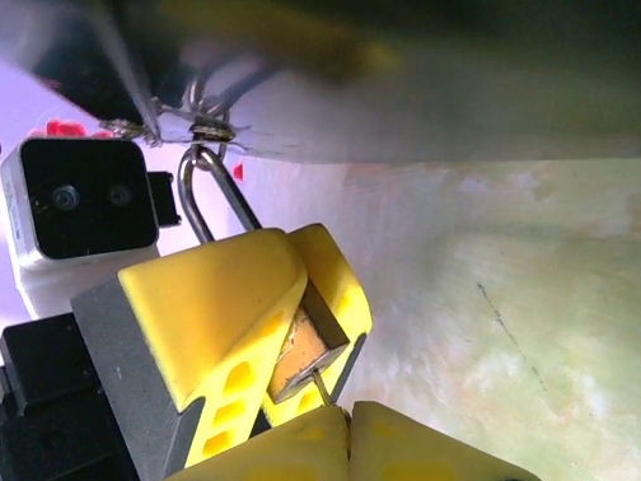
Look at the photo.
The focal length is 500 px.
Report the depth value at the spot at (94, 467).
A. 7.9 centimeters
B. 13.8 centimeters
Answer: B
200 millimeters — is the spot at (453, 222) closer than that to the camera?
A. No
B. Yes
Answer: B
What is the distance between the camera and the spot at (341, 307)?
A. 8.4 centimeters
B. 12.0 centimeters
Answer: B
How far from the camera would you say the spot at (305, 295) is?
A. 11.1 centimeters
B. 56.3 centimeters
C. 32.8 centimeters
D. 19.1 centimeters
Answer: A
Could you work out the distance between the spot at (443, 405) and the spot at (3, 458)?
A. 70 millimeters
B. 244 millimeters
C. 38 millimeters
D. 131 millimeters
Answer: D
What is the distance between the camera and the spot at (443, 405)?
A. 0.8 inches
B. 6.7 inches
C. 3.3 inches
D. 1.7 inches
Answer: B
